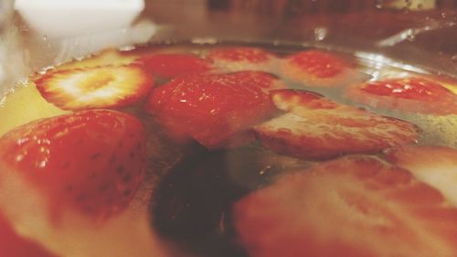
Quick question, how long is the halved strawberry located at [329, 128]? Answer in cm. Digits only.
4
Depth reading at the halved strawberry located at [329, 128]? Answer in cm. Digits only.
18
